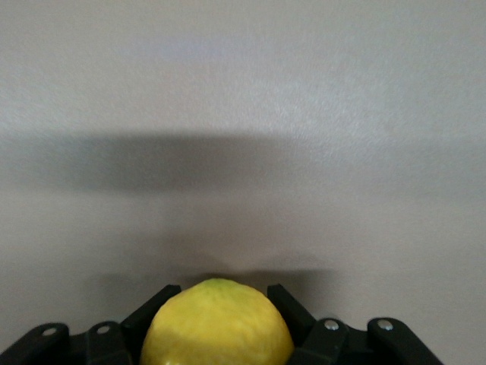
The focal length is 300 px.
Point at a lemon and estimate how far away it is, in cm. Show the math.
Position in the image: (220, 322)
Edges: (152, 321), (284, 321)
Size in the image = 284 - 152 = 132 px
True size ≈ 5.1 cm
Depth = focal length * true size / size in the image = 300 * 5.1 / 132 = 11.6 cm
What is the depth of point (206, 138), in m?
0.142
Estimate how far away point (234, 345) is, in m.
0.103
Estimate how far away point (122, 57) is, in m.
0.137
